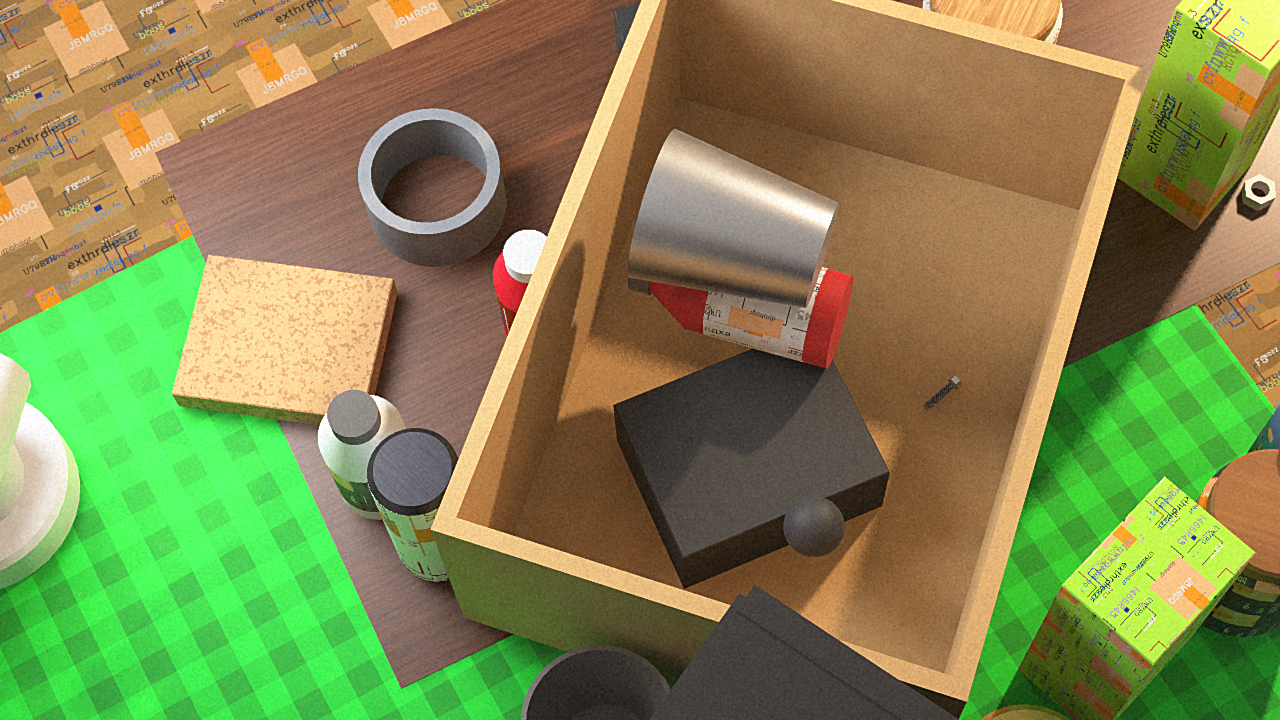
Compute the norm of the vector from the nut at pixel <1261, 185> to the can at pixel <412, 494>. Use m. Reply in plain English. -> They're about 0.61 meters apart.
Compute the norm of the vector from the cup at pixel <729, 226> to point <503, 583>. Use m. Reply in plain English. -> They're about 0.24 meters apart.
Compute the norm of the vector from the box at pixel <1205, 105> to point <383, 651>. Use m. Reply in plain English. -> They're about 0.60 meters apart.
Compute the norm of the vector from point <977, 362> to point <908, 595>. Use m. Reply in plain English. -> They're about 0.16 meters apart.
